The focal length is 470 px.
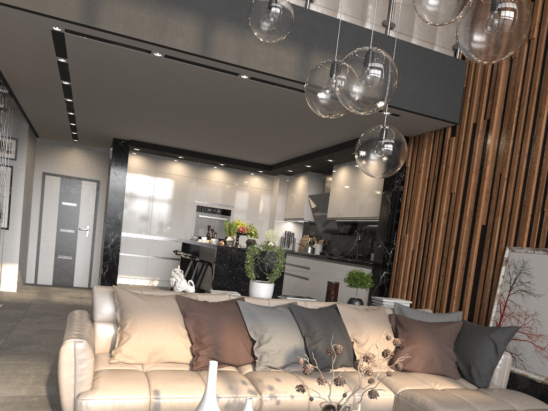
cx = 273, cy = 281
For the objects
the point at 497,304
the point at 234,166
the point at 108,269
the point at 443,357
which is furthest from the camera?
the point at 234,166

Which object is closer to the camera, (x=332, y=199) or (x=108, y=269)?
(x=332, y=199)

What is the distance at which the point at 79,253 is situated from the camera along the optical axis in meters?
8.88

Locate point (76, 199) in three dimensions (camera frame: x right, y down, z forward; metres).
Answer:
(-3.69, -1.54, 8.75)

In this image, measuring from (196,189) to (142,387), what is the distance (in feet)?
20.9

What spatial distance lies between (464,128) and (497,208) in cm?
98

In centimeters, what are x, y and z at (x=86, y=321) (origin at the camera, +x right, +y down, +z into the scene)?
(-121, 26, 302)

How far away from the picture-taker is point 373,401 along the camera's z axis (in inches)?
122

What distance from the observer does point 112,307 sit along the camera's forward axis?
3.20 metres

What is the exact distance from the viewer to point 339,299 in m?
6.36

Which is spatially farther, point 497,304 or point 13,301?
point 13,301

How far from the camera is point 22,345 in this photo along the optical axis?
4.47 meters

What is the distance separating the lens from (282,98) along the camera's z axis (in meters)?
4.54

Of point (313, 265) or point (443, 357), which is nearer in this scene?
point (443, 357)

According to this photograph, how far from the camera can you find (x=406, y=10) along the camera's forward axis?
4395mm

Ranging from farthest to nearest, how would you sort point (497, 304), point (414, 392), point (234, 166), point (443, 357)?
1. point (234, 166)
2. point (497, 304)
3. point (443, 357)
4. point (414, 392)

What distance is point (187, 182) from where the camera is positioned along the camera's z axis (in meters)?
8.42

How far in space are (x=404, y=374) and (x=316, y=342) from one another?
713 mm

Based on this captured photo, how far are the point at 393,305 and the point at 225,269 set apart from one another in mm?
2100

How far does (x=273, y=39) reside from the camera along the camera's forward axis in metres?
1.92

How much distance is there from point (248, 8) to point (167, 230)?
509 centimetres

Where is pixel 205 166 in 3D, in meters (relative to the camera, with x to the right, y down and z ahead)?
(-1.25, -2.09, 8.51)

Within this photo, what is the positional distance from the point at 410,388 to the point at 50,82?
182 inches
